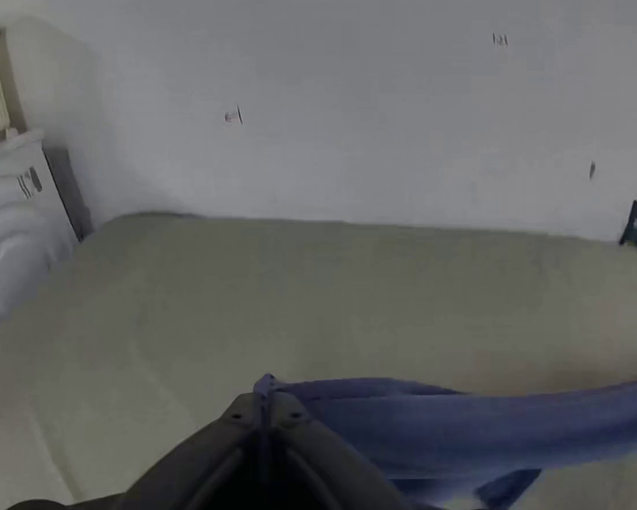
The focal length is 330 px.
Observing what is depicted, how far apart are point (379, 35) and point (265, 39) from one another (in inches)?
10.03

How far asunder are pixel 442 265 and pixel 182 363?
1.710 feet

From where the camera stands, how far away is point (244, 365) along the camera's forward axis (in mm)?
447

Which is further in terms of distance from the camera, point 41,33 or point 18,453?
point 41,33

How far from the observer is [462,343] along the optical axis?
477 mm

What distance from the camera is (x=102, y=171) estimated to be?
2.870 feet

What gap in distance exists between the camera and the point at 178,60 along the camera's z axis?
67.3 cm

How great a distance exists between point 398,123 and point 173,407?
72.5 cm

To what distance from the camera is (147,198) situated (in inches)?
35.96

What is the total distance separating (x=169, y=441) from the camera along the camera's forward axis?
13.26 inches

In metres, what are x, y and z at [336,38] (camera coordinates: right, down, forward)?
(0.056, -0.477, 0.624)

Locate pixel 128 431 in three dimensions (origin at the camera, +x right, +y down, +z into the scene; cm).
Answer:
(-24.4, 23.6, 33.8)

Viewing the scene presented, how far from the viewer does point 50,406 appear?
13.63 inches

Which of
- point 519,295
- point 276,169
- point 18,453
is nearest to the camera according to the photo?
point 18,453

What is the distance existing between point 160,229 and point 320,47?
24.00 inches

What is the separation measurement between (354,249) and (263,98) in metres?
0.417

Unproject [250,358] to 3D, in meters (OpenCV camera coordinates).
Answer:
(-0.098, 0.153, 0.457)

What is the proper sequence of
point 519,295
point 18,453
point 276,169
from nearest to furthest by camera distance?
point 18,453 < point 519,295 < point 276,169

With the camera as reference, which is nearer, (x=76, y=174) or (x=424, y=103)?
(x=424, y=103)

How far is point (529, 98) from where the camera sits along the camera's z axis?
2.062 ft

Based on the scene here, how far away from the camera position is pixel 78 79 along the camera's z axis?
2.296 ft

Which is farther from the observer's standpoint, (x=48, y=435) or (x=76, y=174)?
(x=76, y=174)

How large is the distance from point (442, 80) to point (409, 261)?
0.416 metres
